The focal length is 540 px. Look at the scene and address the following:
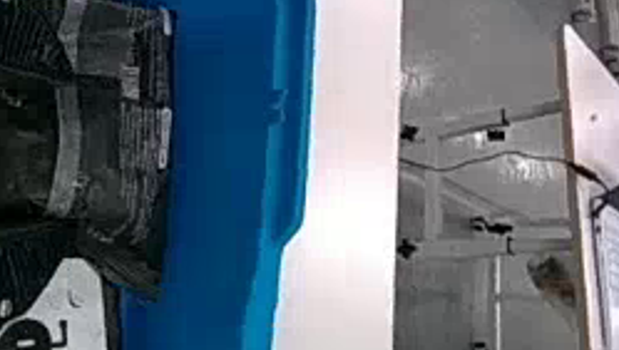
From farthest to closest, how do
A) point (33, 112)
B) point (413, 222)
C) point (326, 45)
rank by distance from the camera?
point (413, 222) > point (326, 45) > point (33, 112)

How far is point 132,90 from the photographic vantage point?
205 millimetres

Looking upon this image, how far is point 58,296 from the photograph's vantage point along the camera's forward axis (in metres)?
0.186

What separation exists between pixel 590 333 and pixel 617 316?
0.098 metres

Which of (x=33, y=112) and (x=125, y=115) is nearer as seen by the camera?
(x=33, y=112)

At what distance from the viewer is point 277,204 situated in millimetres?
211

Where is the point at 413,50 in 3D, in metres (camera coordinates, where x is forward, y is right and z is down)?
(2.072, 0.385, -0.471)

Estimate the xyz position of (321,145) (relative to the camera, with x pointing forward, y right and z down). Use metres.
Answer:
(0.351, 0.007, -0.020)

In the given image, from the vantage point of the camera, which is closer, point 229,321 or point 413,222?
point 229,321

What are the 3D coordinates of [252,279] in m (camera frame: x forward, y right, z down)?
(0.201, -0.022, 0.038)

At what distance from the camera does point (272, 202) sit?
0.690 feet

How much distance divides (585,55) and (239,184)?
1.053m

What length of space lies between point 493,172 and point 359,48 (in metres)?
2.226

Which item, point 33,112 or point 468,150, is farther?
point 468,150

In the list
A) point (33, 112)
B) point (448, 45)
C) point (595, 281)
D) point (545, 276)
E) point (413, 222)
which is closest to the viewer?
point (33, 112)

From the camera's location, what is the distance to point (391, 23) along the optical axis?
0.431 metres

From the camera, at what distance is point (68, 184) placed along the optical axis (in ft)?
0.587

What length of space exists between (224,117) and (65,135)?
0.071 meters

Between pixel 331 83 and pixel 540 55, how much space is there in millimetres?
3040

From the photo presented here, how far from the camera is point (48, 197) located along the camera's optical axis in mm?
174

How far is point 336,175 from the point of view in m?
0.358

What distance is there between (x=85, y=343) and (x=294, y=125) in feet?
0.375

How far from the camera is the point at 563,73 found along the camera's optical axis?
39.27 inches
